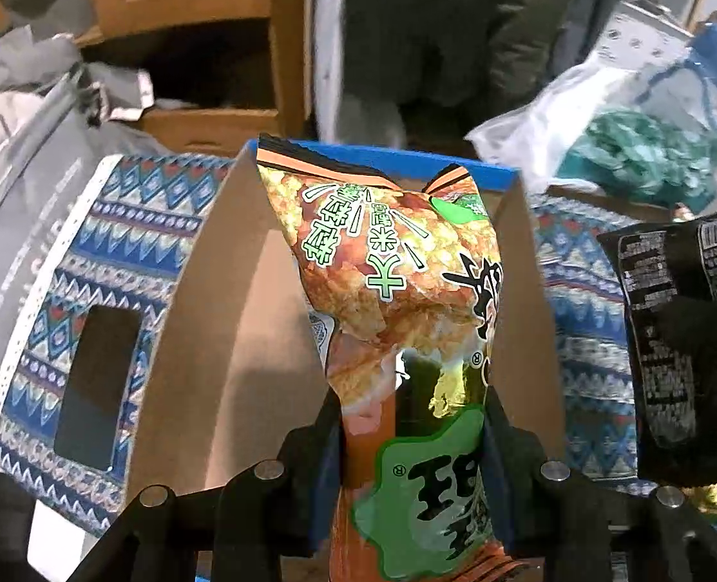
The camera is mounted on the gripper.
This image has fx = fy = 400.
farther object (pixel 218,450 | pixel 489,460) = pixel 218,450
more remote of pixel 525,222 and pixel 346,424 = pixel 525,222
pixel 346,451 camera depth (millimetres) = 99
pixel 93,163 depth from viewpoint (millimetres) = 427
